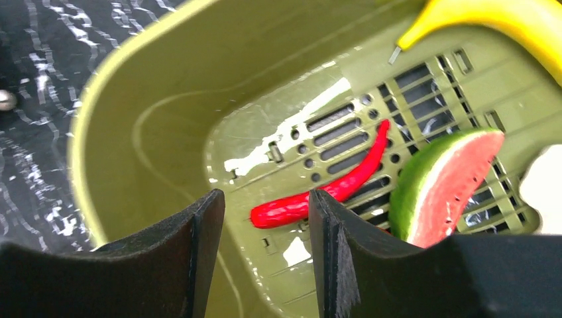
- Is the yellow plastic toy banana leftward or rightward of the gripper?
1. right 2. left
- 1. right
- What is the remaining forward travel for the fingers to reach the yellow plastic toy banana?
1. 43.2 cm 2. 24.7 cm 3. 14.1 cm
- 3. 14.1 cm
